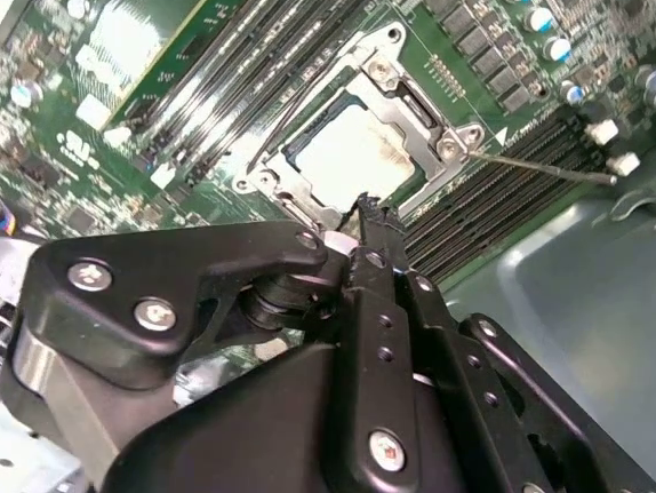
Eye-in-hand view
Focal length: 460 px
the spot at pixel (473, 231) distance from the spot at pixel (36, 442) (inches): 8.7
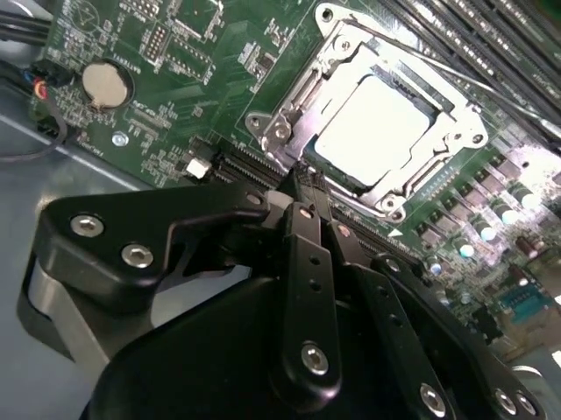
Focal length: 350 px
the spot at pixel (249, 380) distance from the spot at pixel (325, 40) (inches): 5.3
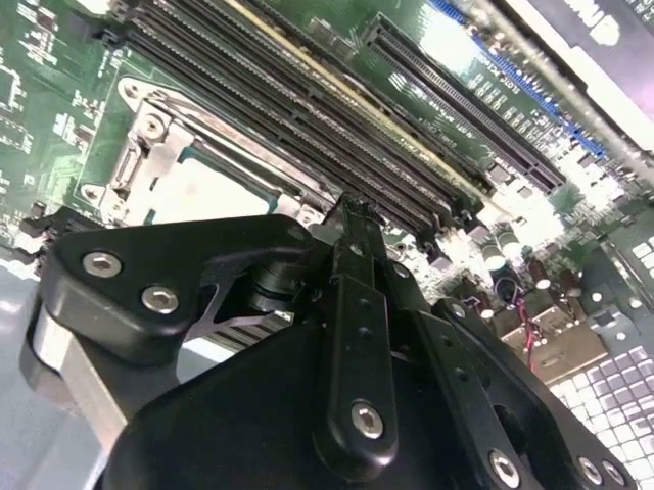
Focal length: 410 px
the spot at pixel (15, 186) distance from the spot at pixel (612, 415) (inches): 10.5
